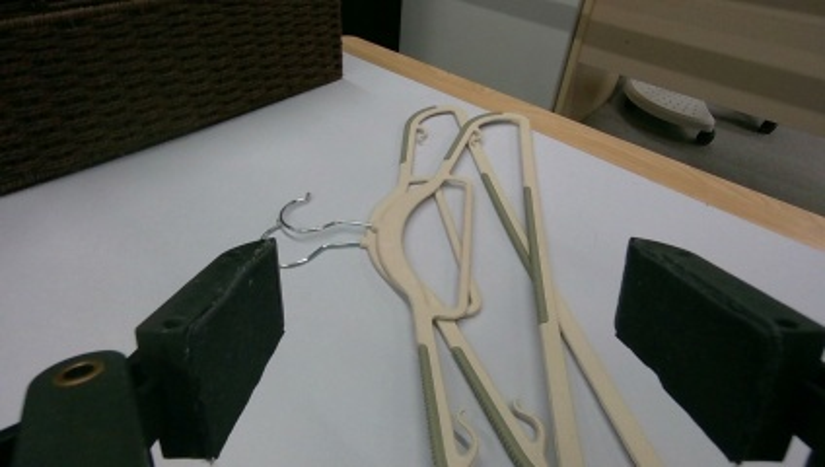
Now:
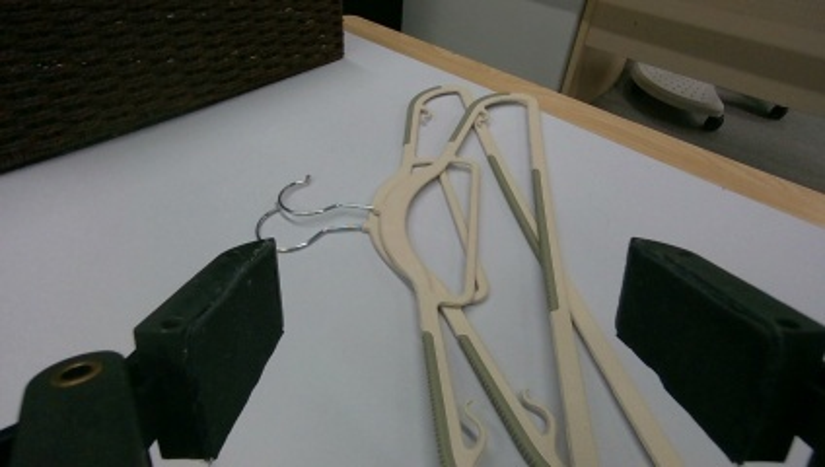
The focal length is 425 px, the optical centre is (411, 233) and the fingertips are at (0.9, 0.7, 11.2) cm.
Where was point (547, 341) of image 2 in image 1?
[537, 353]
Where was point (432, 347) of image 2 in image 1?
[427, 358]
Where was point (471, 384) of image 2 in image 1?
[465, 394]
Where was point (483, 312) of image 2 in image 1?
[476, 325]
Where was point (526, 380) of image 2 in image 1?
[516, 390]
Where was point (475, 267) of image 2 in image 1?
[469, 281]
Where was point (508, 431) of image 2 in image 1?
[500, 438]
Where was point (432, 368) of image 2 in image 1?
[427, 378]
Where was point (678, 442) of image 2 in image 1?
[661, 448]
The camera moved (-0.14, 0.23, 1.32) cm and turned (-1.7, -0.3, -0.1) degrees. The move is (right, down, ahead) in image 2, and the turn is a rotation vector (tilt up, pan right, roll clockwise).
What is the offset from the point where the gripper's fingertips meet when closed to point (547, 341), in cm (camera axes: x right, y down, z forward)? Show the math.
Match in image 1: (537, 353)
Lens distortion: small
With the camera's turn undone = (537, 353) rotated by (1.7, 0.3, 0.1) degrees = (538, 340)
Parallax in x = 538 - 547 = -9 px, too small to triangulate
Depth by eye ≈ 24.8 cm
Right of the camera = (x - centre x) · depth / focal length = (547 - 411) · 24.8 / 425 = 7.9 cm
Down from the camera = (y - centre y) · depth / focal length = (341 - 233) · 24.8 / 425 = 6.3 cm
Offset = (right, down, depth) - fingertips = (7.9, 6.3, 24.8) - (0.9, 0.7, 11.2) = (7.0, 5.6, 13.6) cm
Between the fingers? no
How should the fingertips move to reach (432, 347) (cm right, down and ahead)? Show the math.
Match in image 1: (427, 358)
Lens distortion: small
With the camera's turn undone = (427, 358) rotated by (1.7, 0.3, 0.1) degrees = (429, 344)
Parallax in x = 429 - 432 = -3 px, too small to triangulate
Depth by eye ≈ 23.6 cm
Right of the camera = (x - centre x) · depth / focal length = (432 - 411) · 23.6 / 425 = 1.2 cm
Down from the camera = (y - centre y) · depth / focal length = (347 - 233) · 23.6 / 425 = 6.3 cm
Offset = (right, down, depth) - fingertips = (1.2, 6.3, 23.6) - (0.9, 0.7, 11.2) = (0.3, 5.6, 12.4) cm
Between the fingers? no
